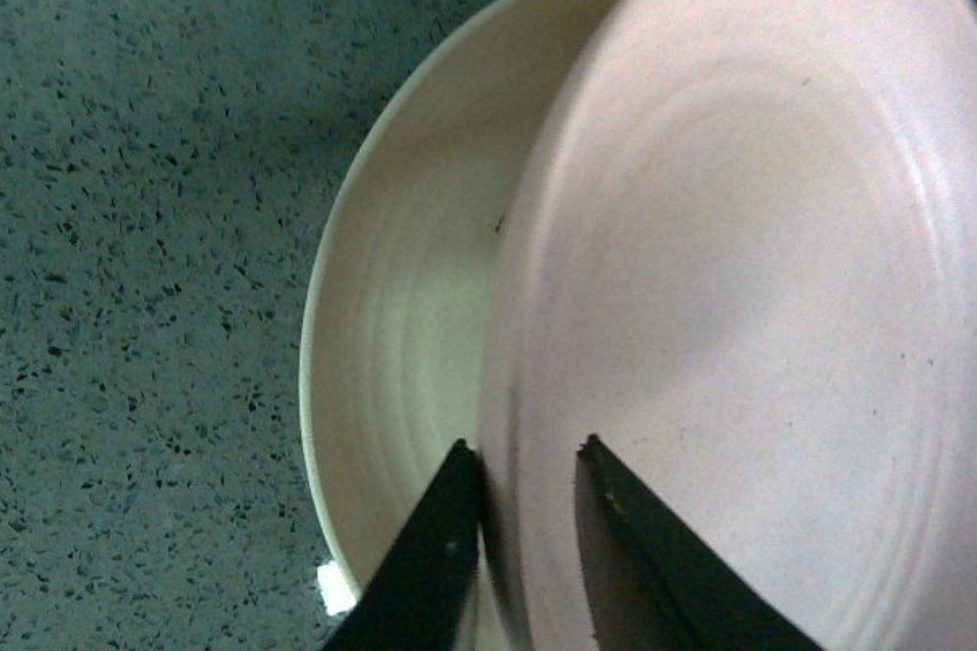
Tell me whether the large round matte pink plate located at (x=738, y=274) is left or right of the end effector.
Right

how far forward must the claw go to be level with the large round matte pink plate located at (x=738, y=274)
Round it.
About 5 cm

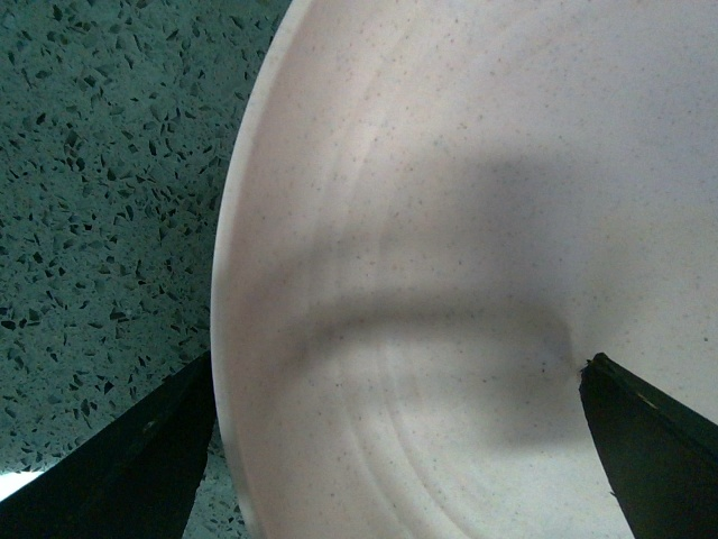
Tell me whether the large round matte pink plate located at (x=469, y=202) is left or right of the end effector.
Right

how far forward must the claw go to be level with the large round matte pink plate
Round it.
About 2 cm

